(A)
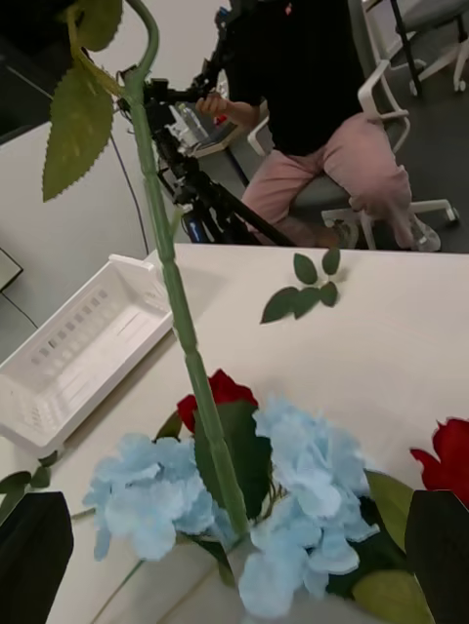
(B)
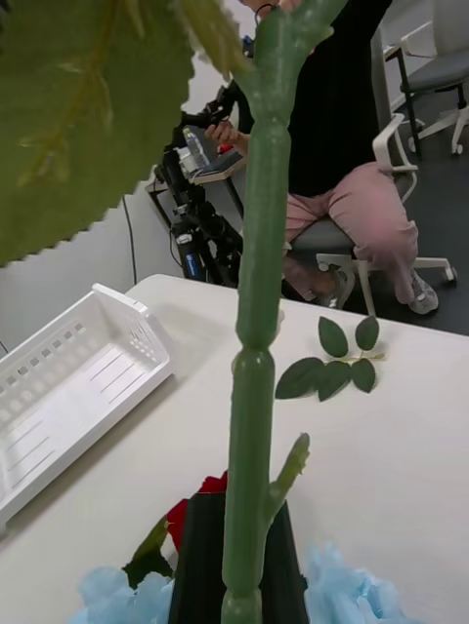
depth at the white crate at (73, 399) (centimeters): 66.9
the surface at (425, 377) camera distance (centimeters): 40.5
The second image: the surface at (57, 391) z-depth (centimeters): 71.6
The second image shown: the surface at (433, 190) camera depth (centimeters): 212.4
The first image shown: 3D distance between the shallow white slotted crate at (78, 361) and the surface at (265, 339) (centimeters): 48.0
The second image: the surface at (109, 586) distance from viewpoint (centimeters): 27.4
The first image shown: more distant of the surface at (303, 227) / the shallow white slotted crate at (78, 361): surface at (303, 227)
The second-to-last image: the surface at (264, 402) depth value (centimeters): 47.2
